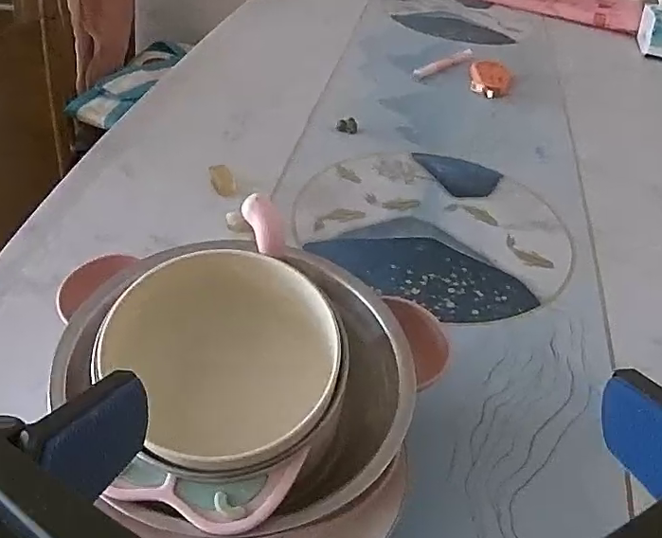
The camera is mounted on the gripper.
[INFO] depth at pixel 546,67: 0.93 m.
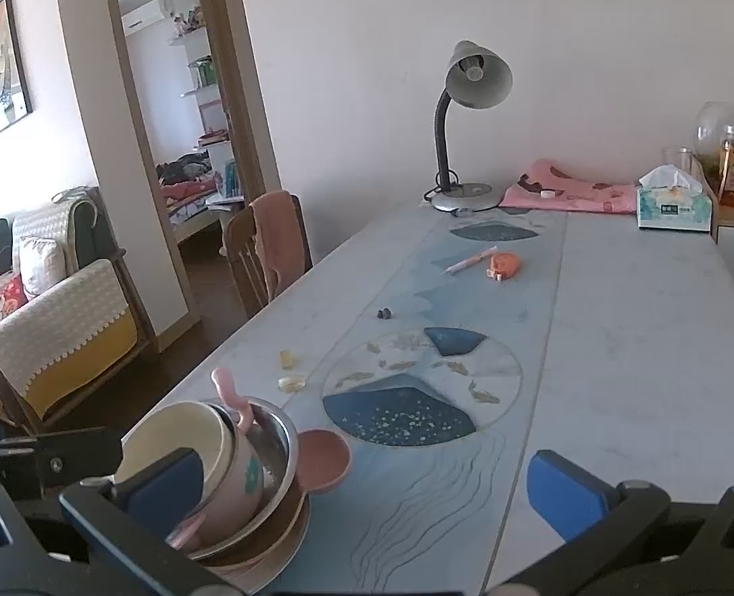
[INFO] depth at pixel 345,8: 1.30 m.
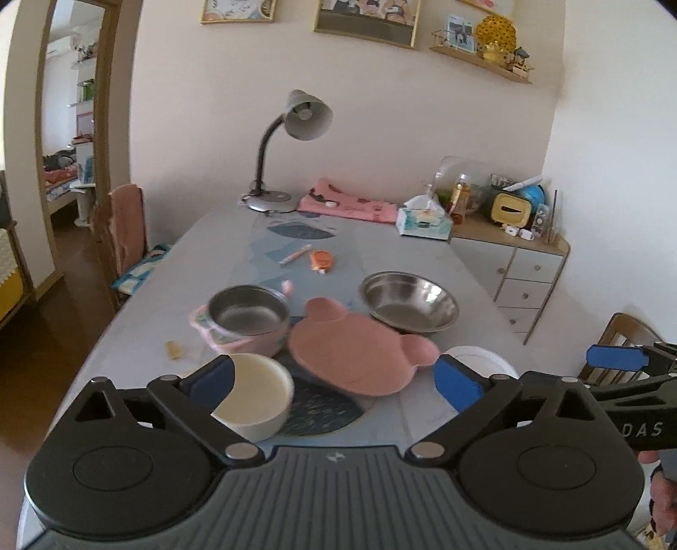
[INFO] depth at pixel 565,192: 1.07 m.
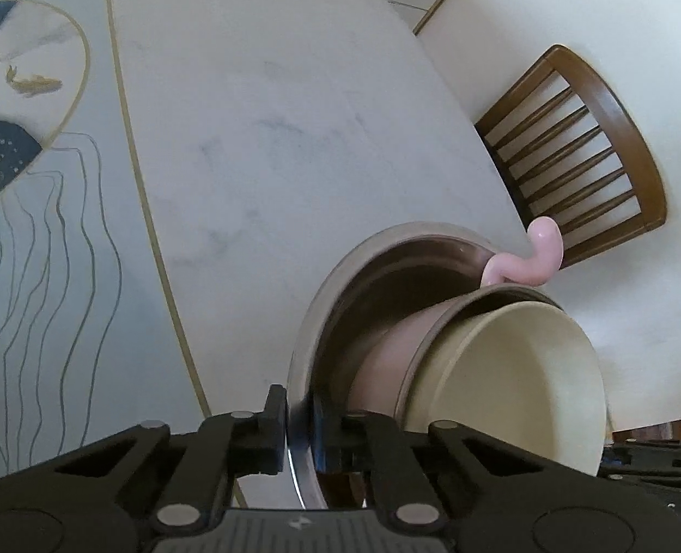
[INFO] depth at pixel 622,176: 0.74 m.
